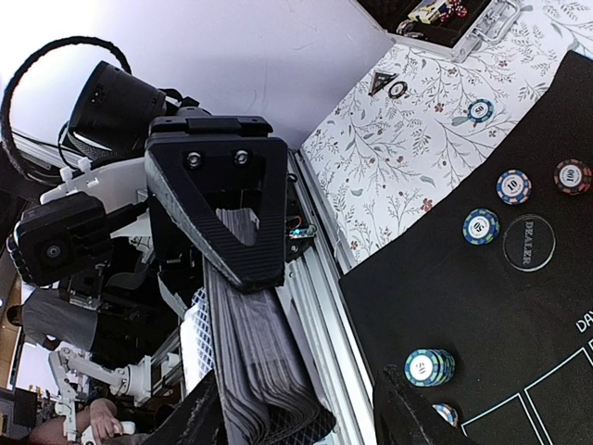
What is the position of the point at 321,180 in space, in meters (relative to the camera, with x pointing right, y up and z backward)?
(0.045, 0.078, -0.595)

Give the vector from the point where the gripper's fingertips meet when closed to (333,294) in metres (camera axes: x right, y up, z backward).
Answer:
(0.051, -0.058, -0.375)

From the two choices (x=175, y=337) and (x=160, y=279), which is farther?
(x=175, y=337)

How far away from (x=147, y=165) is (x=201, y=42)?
1.843 ft

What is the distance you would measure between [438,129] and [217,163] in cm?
39.1

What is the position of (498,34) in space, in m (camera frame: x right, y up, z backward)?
(0.317, 0.294, -0.369)

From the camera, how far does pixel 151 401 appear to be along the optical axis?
858mm

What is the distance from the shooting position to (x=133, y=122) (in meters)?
0.183

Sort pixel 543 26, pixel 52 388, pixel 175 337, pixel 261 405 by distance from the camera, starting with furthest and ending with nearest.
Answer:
1. pixel 52 388
2. pixel 175 337
3. pixel 543 26
4. pixel 261 405

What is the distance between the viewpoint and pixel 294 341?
83 millimetres

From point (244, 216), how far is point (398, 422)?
0.309 ft

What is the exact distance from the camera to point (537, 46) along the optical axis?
31.4 centimetres

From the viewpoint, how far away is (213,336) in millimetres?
82

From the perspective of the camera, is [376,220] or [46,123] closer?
[376,220]

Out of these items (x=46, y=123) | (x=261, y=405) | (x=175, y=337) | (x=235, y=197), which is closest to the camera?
(x=261, y=405)

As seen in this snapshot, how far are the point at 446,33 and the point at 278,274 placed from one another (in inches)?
21.98

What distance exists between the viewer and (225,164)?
0.447 ft

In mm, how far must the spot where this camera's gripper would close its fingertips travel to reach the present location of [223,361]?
31

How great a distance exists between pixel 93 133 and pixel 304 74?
0.566m

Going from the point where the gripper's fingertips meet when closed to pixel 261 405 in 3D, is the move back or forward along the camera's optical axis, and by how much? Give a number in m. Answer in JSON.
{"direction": "back", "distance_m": 0.022}

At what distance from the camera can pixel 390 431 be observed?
0.256 feet

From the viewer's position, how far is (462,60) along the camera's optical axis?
417mm

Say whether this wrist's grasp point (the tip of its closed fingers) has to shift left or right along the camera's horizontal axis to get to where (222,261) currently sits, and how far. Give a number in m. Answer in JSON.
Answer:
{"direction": "left", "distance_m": 0.025}

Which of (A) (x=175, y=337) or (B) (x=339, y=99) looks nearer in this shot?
(B) (x=339, y=99)

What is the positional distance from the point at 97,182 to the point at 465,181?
38.4cm

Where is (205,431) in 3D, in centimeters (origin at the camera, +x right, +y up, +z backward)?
(-2.5, -5.7, -7.0)

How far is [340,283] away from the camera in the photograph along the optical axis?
0.444 meters
